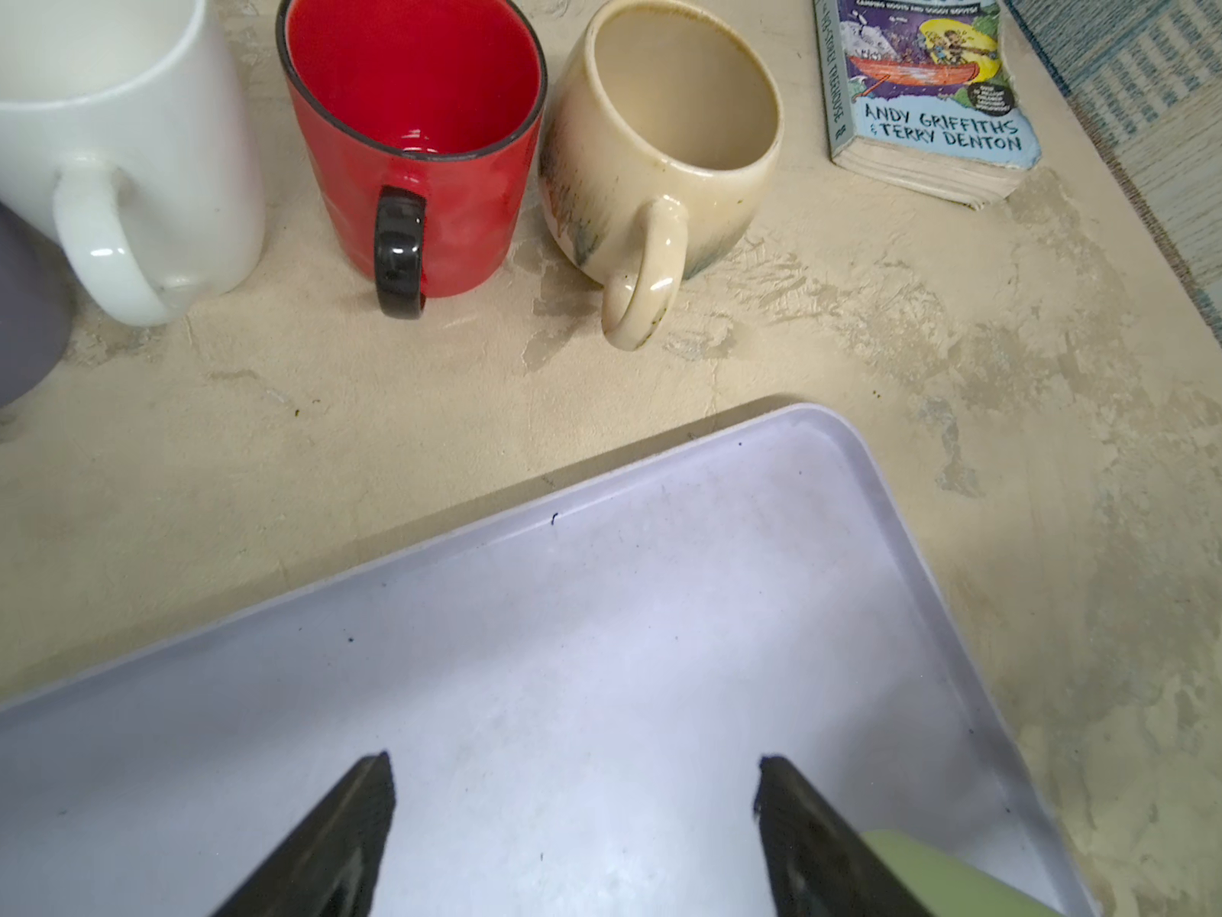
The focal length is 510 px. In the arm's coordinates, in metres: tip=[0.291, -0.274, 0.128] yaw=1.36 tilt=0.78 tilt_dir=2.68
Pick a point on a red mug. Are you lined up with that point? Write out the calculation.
Red mug: at (418, 81)
Where the gripper would land if it went straight down: (500, 667)
Gap right in the picture ≈ -0.047 m
Gap up in the picture ≈ 0.225 m
Picture right, in the arm's axes = (cos(yaw), sin(yaw)) = (cos(1.36), sin(1.36)) = (0.209, 0.978)
Picture up, in the arm's axes = (-sin(yaw), cos(yaw)) = (-0.978, 0.209)
Move = gap right × picture right + gap up × picture up = -0.047 × (0.209, 0.978) + 0.225 × (-0.978, 0.209) = (-0.230, 0.001) m
Target = tip + move = (0.291, -0.274) + (-0.230, 0.001) = (0.061, -0.273) m
Distance to move = √((-0.230)² + 0.001²) = 0.230 m
Lined up (within 0.02 m)? 0.230 ≥ 0.02, so no
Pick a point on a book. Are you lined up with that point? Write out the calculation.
Book: at (927, 122)
Where the gripper would land if it went straight down: (500, 667)
Gap right in the picture ≈ 0.272 m
Gap up in the picture ≈ 0.308 m
Picture right, in the arm's axes = (cos(yaw), sin(yaw)) = (cos(1.36), sin(1.36)) = (0.209, 0.978)
Picture up, in the arm's axes = (-sin(yaw), cos(yaw)) = (-0.978, 0.209)
Move = gap right × picture right + gap up × picture up = 0.272 × (0.209, 0.978) + 0.308 × (-0.978, 0.209) = (-0.244, 0.330) m
Target = tip + move = (0.291, -0.274) + (-0.244, 0.330) = (0.047, 0.056) m
Distance to move = √((-0.244)² + 0.330²) = 0.410 m
Lined up (within 0.02 m)? 0.410 ≥ 0.02, so no
